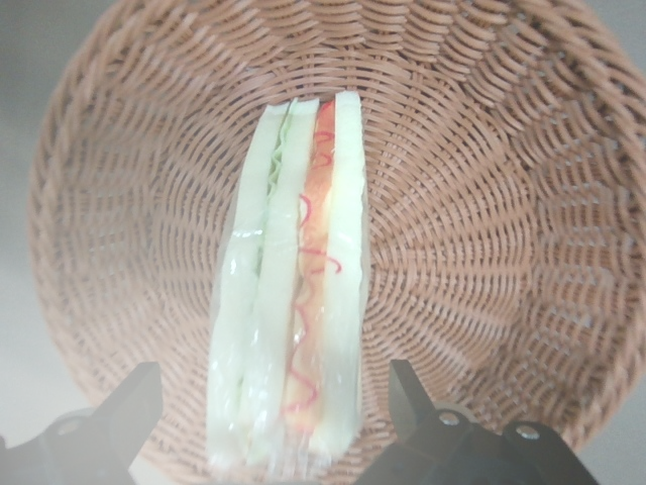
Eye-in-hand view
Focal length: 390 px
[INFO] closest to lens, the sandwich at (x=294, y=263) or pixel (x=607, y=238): sandwich at (x=294, y=263)
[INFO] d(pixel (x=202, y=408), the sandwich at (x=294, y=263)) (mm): 148
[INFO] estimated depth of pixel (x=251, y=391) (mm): 119
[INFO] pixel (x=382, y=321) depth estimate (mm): 227
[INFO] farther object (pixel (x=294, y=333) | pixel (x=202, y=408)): pixel (x=202, y=408)
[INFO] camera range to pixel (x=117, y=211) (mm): 205
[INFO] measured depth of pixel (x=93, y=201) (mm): 192
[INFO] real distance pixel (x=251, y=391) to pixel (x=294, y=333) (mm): 22
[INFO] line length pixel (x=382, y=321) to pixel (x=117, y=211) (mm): 157
